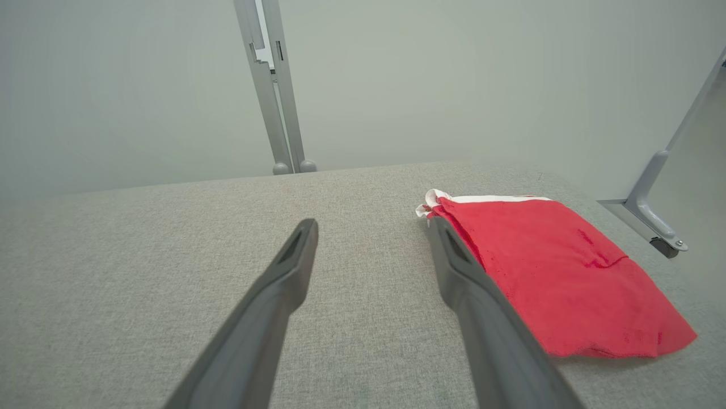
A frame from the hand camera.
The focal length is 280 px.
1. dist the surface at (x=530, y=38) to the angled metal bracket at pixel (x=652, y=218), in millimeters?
roughly 667 mm
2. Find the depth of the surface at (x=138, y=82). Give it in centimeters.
roughly 55.9 cm
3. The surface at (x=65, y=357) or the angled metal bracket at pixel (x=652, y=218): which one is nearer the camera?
the surface at (x=65, y=357)
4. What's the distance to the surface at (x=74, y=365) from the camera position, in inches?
roughly 7.7 in
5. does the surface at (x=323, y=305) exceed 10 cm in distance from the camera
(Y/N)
Y
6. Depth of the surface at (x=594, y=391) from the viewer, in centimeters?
roughly 17.5 cm
